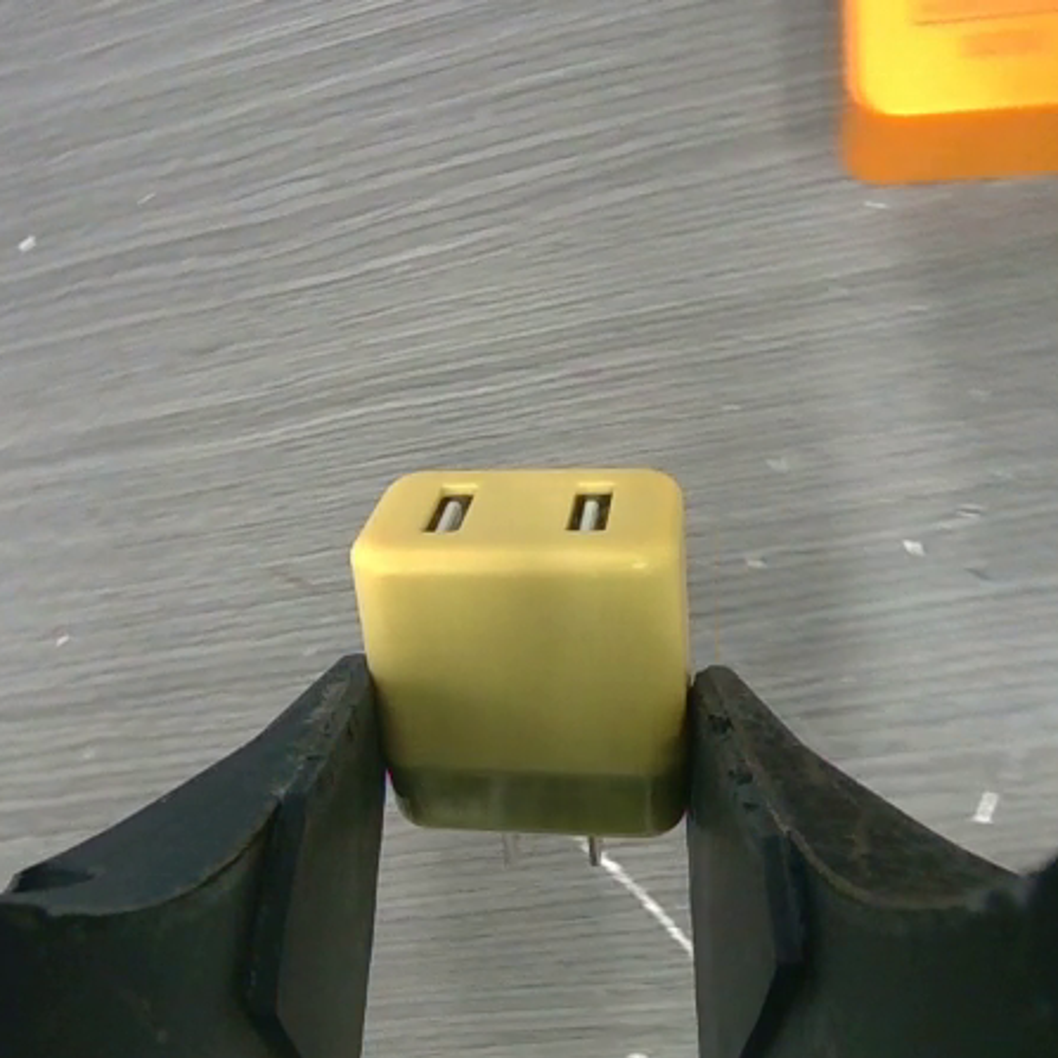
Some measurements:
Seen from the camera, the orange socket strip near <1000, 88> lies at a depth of 198 millimetres.
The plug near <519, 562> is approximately 40 millimetres in width.
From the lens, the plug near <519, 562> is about 118 millimetres away.
